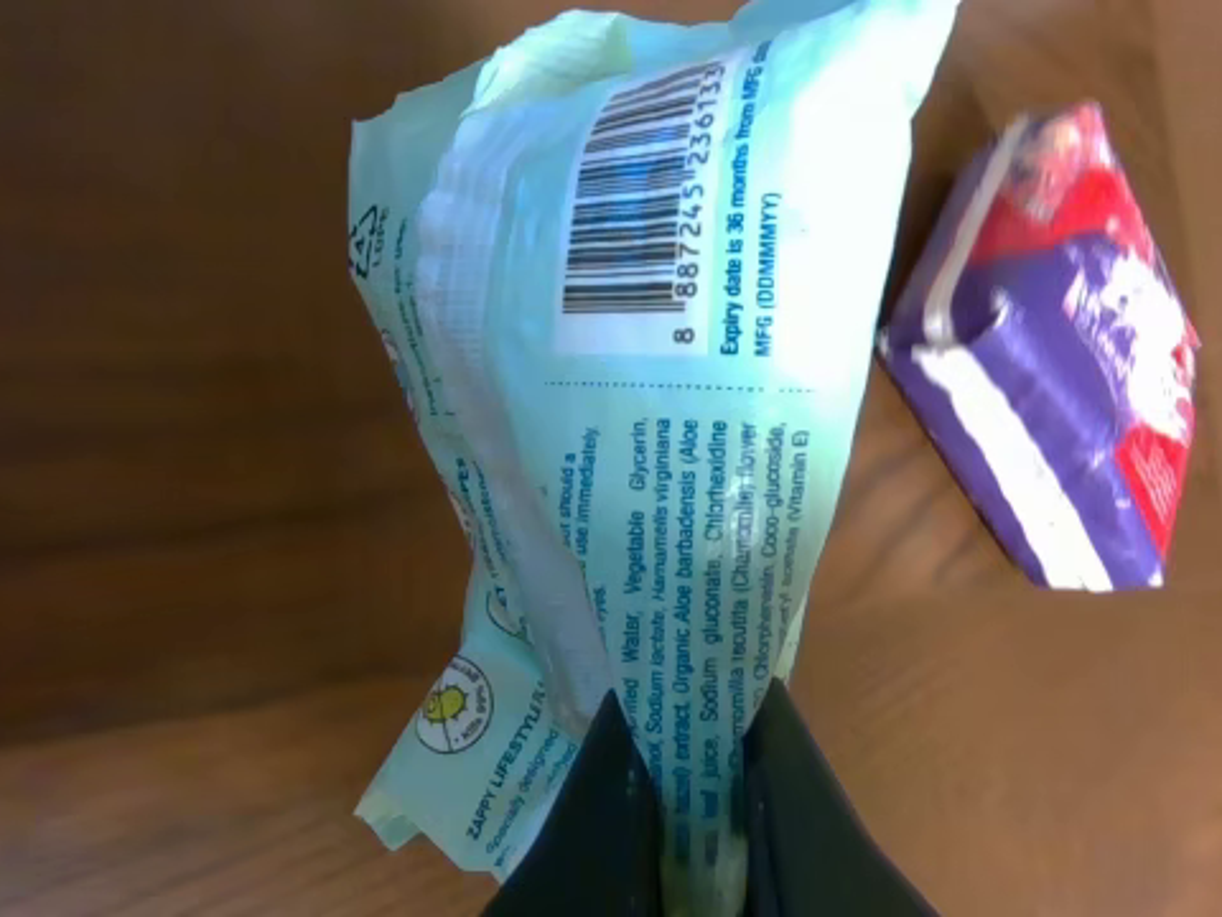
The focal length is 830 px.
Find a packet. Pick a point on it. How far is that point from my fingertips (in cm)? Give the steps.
Where the fingertips would meet: at (678, 758), depth ≈ 9.5 cm
Packet: at (1039, 345), depth ≈ 24.0 cm
Forward = object depth − fingertip depth = 24.0 − 9.5 = 14.5 cm
Right of the fingertips ≈ 10.5 cm
Down from the fingertips ≈ -6.7 cm
Straight-line distance = √(forward² + right² + down²) = √(14.5² + 10.5² + (-6.7)²) = 19.1 cm
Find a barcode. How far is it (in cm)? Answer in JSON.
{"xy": [627, 276], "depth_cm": 7.2}
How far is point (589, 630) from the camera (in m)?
0.08
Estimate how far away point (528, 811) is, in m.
0.10
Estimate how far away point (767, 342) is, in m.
0.07
